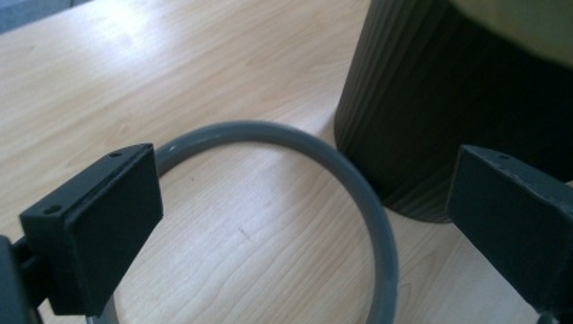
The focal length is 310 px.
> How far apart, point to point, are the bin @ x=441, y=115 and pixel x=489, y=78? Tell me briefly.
Roughly 3.9 cm.
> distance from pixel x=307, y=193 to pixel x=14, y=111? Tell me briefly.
It comes to 30.9 cm.
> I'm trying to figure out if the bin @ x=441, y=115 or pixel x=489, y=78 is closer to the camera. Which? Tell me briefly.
It's pixel x=489, y=78.
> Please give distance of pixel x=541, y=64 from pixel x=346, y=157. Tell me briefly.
roughly 19.0 cm
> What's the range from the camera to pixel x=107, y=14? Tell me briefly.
It's 39.3 cm away.
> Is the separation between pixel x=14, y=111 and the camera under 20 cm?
No
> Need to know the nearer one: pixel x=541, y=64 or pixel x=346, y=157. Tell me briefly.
Pixel x=541, y=64 is closer.
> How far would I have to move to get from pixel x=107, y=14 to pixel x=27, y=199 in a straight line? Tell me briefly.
Straight line: 25.2 cm.
